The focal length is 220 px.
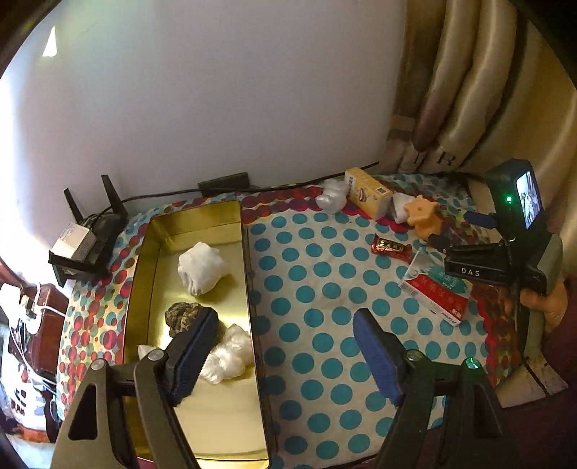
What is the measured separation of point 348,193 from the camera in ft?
1.21

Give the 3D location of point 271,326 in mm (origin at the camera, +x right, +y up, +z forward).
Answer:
(-16, -92, 251)

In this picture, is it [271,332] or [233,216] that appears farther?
[233,216]

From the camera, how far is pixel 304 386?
0.21m

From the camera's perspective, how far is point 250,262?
0.31 m

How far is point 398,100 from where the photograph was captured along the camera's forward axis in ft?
0.94

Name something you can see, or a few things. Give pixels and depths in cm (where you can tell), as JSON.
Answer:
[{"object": "brown-and-tan knotted ball", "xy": [182, 316], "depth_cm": 20.7}, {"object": "gold tin", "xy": [195, 224], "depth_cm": 33.3}, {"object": "dotted cloth", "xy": [317, 289], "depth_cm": 27.7}, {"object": "crumpled clear plastic wad", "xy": [231, 355]}, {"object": "black router", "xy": [105, 224], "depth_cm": 33.8}]

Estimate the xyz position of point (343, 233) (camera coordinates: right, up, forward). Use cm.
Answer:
(9.0, 2.4, 33.1)

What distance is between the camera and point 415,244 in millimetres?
307

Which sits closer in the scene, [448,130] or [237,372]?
[237,372]

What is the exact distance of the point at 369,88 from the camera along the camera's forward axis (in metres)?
0.29

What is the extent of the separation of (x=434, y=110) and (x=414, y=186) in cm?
17.2

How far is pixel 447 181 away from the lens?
410 millimetres

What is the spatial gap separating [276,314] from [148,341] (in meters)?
0.18

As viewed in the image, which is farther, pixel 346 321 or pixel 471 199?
pixel 471 199

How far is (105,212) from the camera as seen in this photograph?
0.35 meters

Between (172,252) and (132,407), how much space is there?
0.24 meters

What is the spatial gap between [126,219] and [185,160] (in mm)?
188
